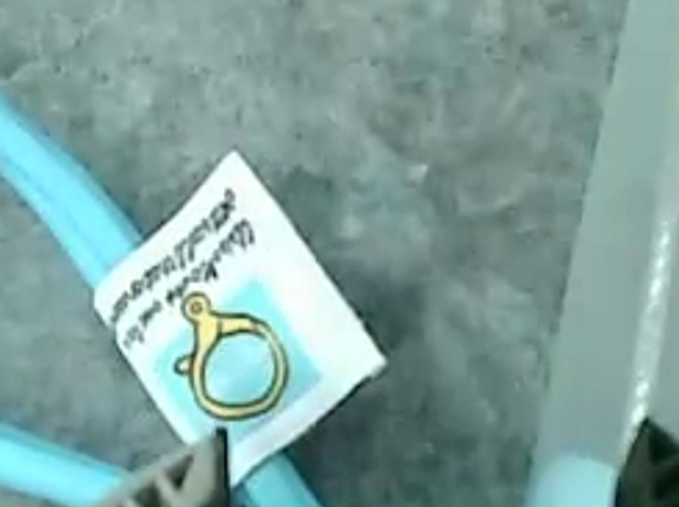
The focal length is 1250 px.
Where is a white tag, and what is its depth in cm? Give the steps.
Position in the image: (228, 317)
Endpoints: (161, 228), (306, 428)
Size in pixels = sqrt((306 - 161)**2 + (428 - 228)**2) = 247 px
Actual size ~ 3.2 cm
Distance = focal length * actual size / size in pixels = 1250 * 3.2 / 247 = 16.2 cm
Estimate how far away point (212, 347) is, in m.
0.15
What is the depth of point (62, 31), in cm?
17.7
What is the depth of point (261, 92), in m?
0.17
